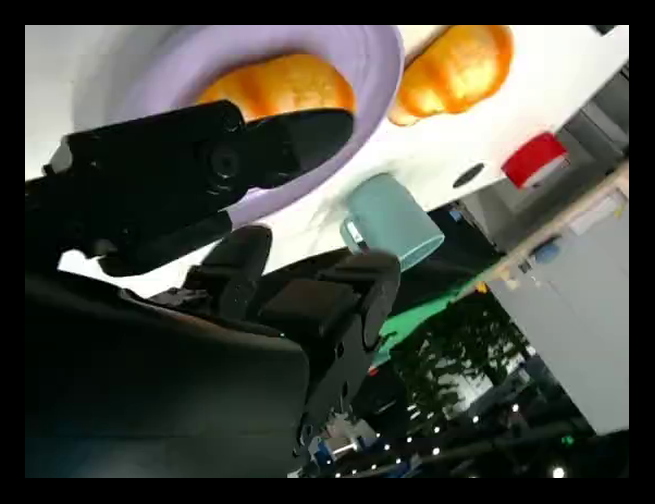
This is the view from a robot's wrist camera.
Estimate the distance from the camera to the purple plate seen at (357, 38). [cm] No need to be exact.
26 cm

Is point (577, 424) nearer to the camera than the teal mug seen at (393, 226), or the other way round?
the teal mug seen at (393, 226)

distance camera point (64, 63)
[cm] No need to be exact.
18 cm

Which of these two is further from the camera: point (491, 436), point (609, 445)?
point (491, 436)

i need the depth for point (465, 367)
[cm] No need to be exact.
411 cm

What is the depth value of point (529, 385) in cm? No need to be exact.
439 cm

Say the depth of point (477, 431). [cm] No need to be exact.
467 cm

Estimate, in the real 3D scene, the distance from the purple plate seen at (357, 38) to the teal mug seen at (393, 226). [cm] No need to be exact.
23 cm

